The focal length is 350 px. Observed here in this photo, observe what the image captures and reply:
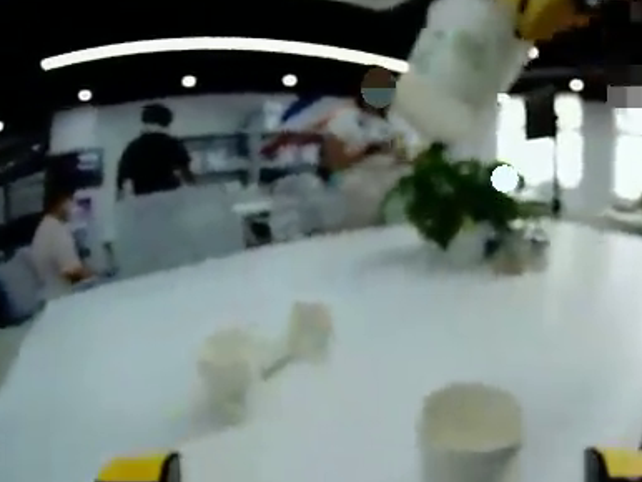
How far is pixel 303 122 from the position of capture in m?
5.62

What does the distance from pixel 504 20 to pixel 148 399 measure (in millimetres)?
508

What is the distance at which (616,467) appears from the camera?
2.26 inches

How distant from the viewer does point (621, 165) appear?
3603 millimetres

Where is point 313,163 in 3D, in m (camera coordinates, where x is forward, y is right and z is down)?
(5.652, -0.139, -1.250)

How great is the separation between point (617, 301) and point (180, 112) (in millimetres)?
5313

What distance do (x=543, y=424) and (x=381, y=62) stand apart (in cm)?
463.4

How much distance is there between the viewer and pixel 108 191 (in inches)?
109.05

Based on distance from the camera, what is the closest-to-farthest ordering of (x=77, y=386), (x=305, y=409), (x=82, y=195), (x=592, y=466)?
(x=592, y=466) < (x=305, y=409) < (x=77, y=386) < (x=82, y=195)

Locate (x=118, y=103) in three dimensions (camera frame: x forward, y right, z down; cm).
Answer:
(431.4, -298.2, -211.0)

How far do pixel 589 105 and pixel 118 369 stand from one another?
19.408ft

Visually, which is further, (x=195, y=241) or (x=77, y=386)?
(x=195, y=241)

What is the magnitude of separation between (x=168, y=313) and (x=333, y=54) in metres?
3.96

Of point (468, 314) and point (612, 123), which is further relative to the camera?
point (612, 123)

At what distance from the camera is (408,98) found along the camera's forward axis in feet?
0.57

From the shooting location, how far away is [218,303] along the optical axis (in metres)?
0.72

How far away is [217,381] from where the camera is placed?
0.33 m

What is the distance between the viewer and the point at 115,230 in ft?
3.42

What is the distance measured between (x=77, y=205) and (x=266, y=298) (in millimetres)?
2669

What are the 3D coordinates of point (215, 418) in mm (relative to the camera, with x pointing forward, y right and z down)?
(344, -123, 187)

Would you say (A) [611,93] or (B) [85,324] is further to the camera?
(A) [611,93]

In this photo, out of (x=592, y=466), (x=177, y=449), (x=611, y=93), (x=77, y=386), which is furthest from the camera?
(x=611, y=93)

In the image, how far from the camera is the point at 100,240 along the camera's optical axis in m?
2.73
